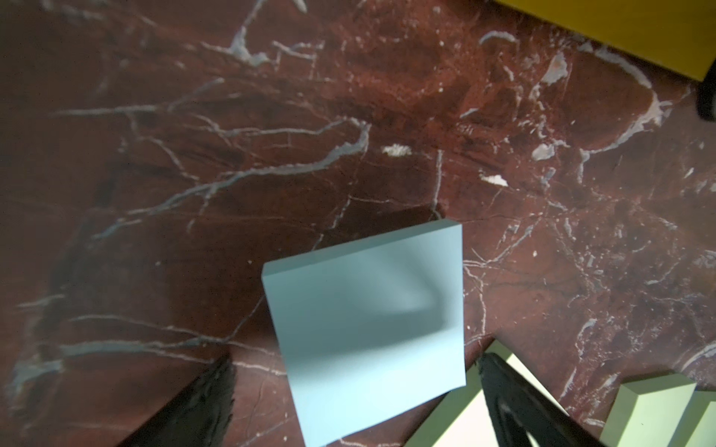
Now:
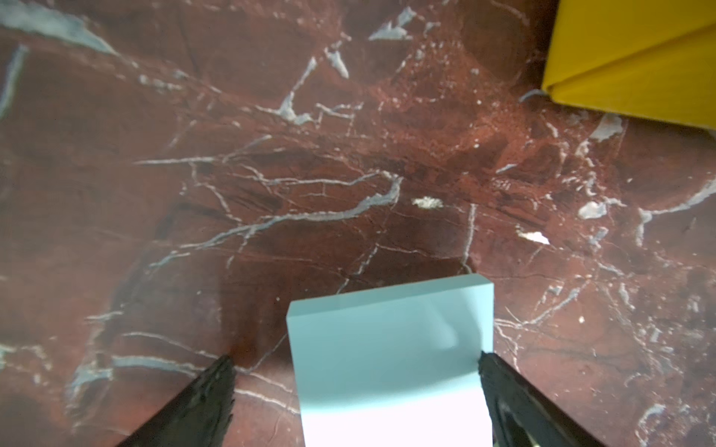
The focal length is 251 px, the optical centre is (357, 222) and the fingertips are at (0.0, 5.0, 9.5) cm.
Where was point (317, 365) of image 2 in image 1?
[301, 325]
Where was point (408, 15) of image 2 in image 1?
out of view
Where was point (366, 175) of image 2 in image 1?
[333, 122]
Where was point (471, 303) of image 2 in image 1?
[442, 247]
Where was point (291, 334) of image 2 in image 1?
[267, 296]
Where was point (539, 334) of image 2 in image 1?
[501, 270]
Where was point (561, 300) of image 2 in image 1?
[518, 237]
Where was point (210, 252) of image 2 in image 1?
[166, 217]
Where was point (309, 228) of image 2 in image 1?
[277, 183]
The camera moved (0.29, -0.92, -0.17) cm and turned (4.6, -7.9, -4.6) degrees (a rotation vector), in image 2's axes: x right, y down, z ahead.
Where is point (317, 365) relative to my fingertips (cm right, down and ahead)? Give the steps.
Match in image 1: (301, 325)
Lens distortion: small
With the camera's turn undone = (301, 325) rotated by (-4.6, 7.9, 4.6) degrees = (326, 343)
Disparity in y = 343 - 365 = -22 px
Pixels from centre = 343 - 222 = 121 px
Depth = (focal length · move down - pixels from centre · move ahead) / disparity = (251 · (-0.92) - 121 · (-0.17)) / (-22) = (-230.92 - (-20.57)) / (-22) = -210.35 / (-22) = 9.6 cm
Right of the camera ≈ -1.5 cm
Down from the camera ≈ 5.1 cm
From the fingertips = (right, down, depth) - fingertips = (-1.5, 5.1, 9.6) - (0.0, 5.0, 9.5) = (-1.5, 0.1, 0.1) cm
Between the fingers? yes
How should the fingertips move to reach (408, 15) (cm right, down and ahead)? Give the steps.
Match in image 1: out of view, so can't triangulate
Depth by eye ≈ 8.4 cm
Right of the camera ≈ 1.7 cm
Down from the camera ≈ -6.5 cm
From the fingertips = (right, down, depth) - fingertips = (1.7, -6.5, 8.4) - (0.0, 5.0, 9.5) = (1.7, -11.5, -1.1) cm
Between the fingers? no
